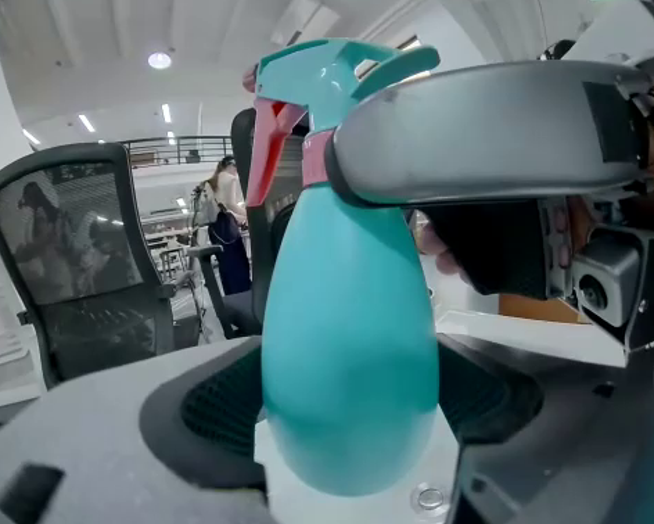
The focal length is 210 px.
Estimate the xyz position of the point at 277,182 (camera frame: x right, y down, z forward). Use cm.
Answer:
(-13.7, -21.4, 53.8)

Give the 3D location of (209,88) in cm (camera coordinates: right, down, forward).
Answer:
(-302.6, -416.0, 380.5)

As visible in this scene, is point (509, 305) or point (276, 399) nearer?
point (276, 399)

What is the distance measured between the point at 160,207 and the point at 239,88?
3.59 metres

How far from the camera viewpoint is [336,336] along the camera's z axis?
0.247 feet

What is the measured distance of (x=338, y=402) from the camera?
75 millimetres

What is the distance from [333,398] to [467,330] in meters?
0.43

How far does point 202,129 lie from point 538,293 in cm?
639.6

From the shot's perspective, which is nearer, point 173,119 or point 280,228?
point 280,228

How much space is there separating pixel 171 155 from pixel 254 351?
6106 mm

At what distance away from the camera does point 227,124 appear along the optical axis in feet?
15.03

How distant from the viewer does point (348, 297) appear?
0.08 metres

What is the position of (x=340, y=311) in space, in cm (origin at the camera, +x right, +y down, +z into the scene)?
(0.5, 1.8, 7.6)

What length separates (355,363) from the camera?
0.07m

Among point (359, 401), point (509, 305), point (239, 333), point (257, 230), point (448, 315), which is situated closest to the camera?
point (359, 401)

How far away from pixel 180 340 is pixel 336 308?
769 mm

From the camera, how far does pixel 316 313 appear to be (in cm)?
7.8

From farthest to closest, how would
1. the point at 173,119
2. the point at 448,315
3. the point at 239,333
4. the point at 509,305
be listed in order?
the point at 173,119 → the point at 509,305 → the point at 239,333 → the point at 448,315

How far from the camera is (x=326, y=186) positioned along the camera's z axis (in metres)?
0.08

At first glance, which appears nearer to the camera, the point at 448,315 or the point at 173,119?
the point at 448,315

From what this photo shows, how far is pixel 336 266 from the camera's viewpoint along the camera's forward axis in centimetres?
7.8

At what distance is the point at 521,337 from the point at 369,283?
1.417 feet

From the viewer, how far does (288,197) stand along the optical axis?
0.58m
